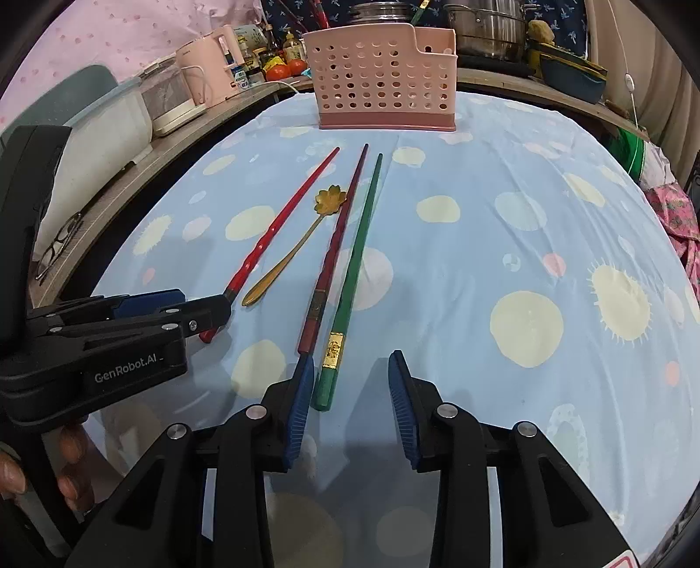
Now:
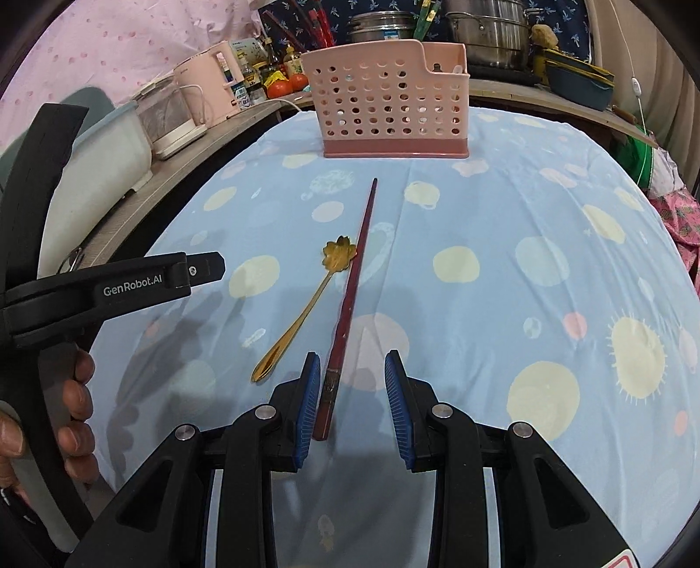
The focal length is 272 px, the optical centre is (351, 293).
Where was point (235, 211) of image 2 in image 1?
[234, 173]
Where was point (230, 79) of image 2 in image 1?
[230, 61]
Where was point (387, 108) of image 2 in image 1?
[380, 84]
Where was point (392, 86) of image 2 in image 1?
[385, 64]
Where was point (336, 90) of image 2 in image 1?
[333, 67]
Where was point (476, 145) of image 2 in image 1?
[464, 121]
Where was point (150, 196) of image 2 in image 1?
[151, 164]
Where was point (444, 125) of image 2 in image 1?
[433, 100]
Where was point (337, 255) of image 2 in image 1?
[328, 201]
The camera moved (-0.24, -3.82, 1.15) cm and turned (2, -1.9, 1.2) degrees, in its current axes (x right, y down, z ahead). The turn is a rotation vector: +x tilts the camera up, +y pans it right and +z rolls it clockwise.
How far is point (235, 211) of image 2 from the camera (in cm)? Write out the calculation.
Match in image 1: (234, 173)
Lens distortion: too large to triangulate
Estimated depth ≈ 28.4 cm
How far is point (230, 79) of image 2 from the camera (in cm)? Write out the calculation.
Match in image 1: (230, 61)
Lens distortion: too large to triangulate
Estimated depth ≈ 53.5 cm
